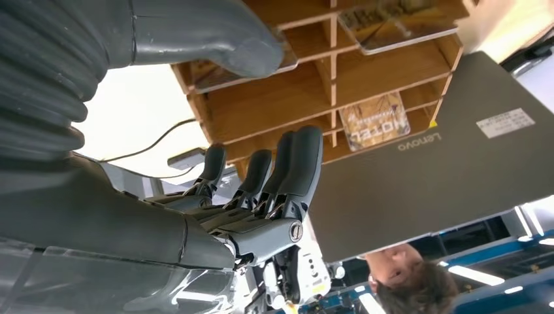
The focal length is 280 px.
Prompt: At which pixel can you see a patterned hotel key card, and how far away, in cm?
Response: column 375, row 122, 23.7 cm

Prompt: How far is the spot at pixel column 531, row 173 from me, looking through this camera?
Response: Seen from the camera, the spot at pixel column 531, row 173 lies at a depth of 34.0 cm.

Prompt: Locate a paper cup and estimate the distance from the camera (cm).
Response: I'd need a view that shows the paper cup, and this one doesn't.

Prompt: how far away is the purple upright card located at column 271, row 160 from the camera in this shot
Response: This image doesn't seem to have a purple upright card in it.

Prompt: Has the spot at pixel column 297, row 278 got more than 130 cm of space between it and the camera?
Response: Yes.

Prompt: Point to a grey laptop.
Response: column 425, row 177

